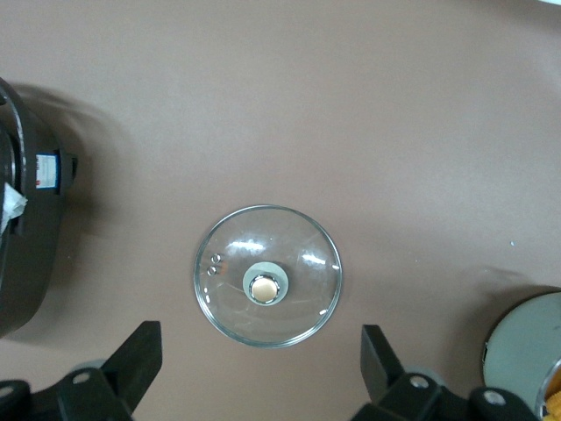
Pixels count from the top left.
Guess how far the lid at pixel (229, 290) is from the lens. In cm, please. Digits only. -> 56.3
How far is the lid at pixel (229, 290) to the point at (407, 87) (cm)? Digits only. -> 43.1
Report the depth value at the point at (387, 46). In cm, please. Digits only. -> 51.8
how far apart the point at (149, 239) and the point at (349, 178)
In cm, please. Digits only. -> 33.9
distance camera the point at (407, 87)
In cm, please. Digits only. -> 52.5
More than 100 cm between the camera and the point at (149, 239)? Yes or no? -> No
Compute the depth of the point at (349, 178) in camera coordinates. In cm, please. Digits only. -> 54.2
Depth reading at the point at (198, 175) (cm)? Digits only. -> 54.2
